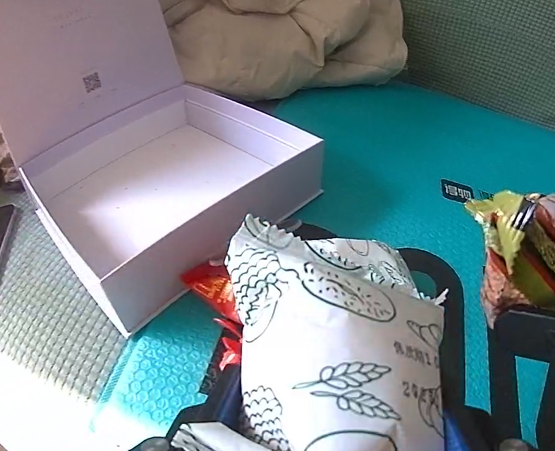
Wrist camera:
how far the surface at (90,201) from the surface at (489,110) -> Roughly 61.6 cm.
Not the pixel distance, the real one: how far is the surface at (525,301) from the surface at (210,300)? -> Roughly 21.0 cm.
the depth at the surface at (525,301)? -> Roughly 9.8 cm.
